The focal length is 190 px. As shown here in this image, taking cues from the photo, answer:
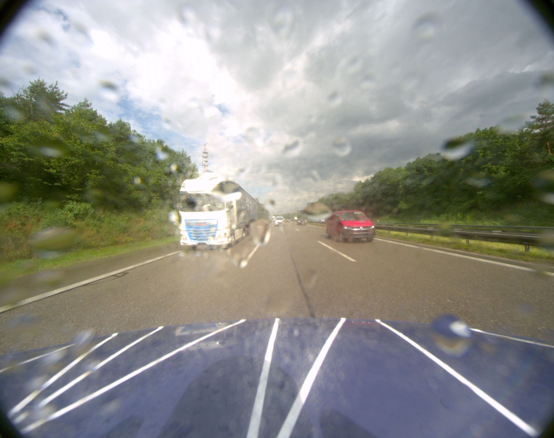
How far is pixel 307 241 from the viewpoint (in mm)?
13055

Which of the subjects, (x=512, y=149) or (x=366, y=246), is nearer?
(x=366, y=246)

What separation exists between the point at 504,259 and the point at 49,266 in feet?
59.0

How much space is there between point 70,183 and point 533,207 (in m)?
53.7

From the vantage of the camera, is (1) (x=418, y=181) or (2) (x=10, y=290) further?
(1) (x=418, y=181)

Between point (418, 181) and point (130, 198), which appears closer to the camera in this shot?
point (130, 198)

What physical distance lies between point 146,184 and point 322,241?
24.7 m

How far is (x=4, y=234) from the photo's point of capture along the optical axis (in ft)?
29.9

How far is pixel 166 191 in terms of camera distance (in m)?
26.2

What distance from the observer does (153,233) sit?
58.6 ft

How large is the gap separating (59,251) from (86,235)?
2.23 meters

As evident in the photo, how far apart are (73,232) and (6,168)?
204 inches

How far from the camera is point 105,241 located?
42.3 ft

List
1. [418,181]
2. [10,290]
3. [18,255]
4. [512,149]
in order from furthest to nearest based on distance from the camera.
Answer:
[418,181], [512,149], [18,255], [10,290]

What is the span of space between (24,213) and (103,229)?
364 centimetres

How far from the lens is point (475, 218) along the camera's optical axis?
3314 cm

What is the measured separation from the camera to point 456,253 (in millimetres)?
7776

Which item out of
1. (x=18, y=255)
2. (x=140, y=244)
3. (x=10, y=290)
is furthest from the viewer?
(x=140, y=244)

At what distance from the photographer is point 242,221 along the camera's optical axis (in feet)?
47.0

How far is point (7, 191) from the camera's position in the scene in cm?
1302

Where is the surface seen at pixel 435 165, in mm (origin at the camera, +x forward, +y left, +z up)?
(49689, -40261, 14146)

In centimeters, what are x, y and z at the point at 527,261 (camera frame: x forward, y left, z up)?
(599, -768, -123)

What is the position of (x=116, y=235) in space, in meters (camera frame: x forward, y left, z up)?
(14.28, 11.86, -1.07)
